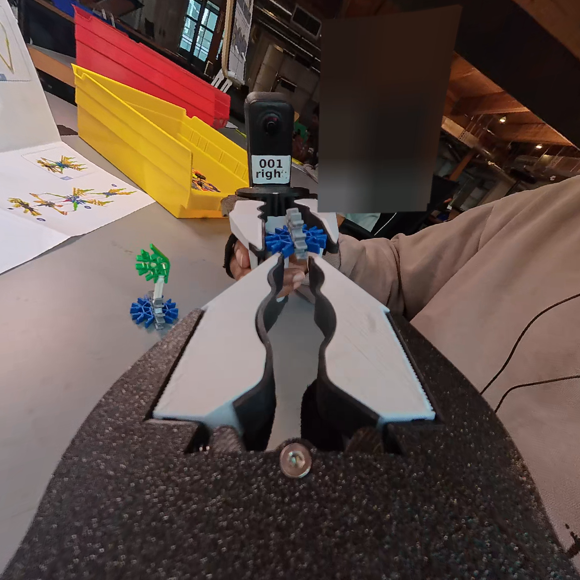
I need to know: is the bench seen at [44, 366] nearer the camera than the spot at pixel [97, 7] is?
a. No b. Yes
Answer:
b
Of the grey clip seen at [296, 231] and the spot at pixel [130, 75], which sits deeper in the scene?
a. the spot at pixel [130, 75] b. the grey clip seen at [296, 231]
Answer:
a
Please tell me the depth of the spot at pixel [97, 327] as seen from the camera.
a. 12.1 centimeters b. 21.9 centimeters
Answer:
b
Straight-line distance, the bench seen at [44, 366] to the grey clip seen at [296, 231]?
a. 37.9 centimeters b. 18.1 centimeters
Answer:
b
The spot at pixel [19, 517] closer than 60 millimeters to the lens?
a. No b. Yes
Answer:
a
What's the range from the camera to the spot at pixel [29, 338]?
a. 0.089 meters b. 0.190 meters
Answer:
b
